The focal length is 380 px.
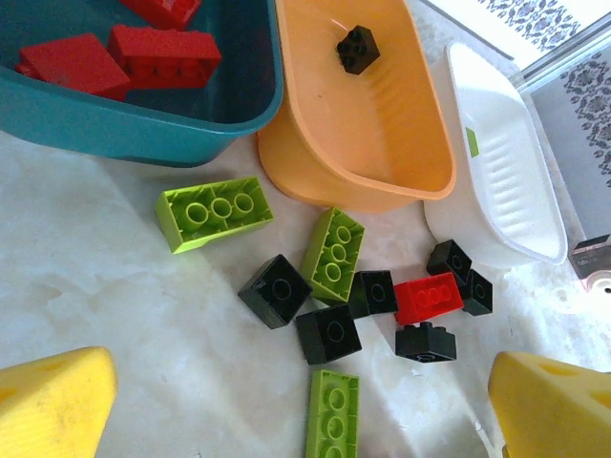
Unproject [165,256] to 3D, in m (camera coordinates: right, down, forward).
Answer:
(-0.077, 0.014, 0.216)

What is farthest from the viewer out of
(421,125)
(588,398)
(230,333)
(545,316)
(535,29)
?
(535,29)

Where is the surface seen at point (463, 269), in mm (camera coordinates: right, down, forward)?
(148, 34, 338)

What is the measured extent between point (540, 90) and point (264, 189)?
0.766 meters

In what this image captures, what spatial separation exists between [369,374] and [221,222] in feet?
0.499

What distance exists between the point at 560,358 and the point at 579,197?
0.399 meters

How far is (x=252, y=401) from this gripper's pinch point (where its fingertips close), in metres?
0.140

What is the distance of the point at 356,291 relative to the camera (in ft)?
0.869

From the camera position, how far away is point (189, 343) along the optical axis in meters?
0.206

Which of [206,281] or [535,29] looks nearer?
[206,281]

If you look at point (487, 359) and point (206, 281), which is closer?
point (206, 281)

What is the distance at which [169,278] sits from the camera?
0.213 meters

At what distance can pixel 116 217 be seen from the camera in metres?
0.208

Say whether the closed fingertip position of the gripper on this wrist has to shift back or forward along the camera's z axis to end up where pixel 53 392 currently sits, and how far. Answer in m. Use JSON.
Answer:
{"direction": "back", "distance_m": 0.021}

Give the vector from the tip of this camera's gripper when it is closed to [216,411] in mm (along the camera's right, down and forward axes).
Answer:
(-46, 63, 108)

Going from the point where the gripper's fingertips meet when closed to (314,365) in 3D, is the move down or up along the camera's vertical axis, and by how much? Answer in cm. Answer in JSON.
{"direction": "down", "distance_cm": 5.3}

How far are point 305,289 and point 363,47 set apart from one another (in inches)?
9.80

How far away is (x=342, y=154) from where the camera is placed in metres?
0.330

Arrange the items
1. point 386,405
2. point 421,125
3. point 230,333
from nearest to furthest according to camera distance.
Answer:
point 230,333
point 386,405
point 421,125

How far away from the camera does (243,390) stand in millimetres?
214

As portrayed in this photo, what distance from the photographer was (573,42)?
0.701 metres

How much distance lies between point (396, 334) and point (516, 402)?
0.217m

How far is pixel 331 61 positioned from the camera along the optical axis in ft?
1.209

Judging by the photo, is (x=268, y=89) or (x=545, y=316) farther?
(x=545, y=316)

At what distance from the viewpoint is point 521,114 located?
460 mm

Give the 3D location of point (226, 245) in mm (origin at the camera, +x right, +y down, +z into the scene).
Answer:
(-46, 9, 240)

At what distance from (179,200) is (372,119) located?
0.747 feet
